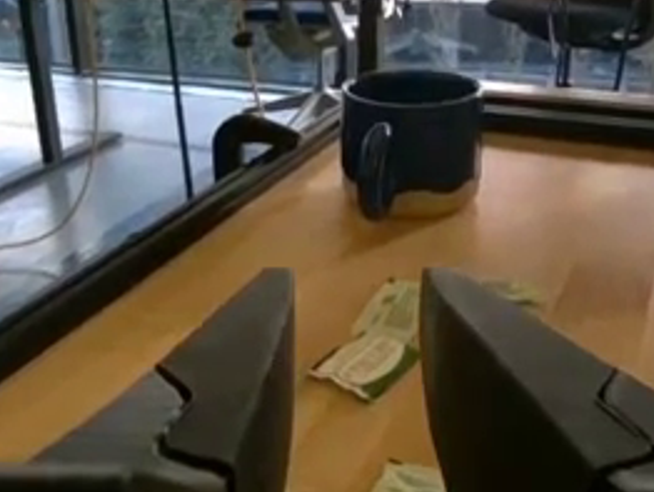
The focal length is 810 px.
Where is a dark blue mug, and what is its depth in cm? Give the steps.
Location: (415, 108)
Edge pixels: (343, 144), (480, 144)
Size in pixels = 480 - 343 = 137 px
Real size ≈ 10.0 cm
Depth = focal length × real size / size in pixels = 810 × 10.0 / 137 = 59.1 cm
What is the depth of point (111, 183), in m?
3.162
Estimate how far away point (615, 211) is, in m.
0.592
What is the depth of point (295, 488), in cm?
33.9
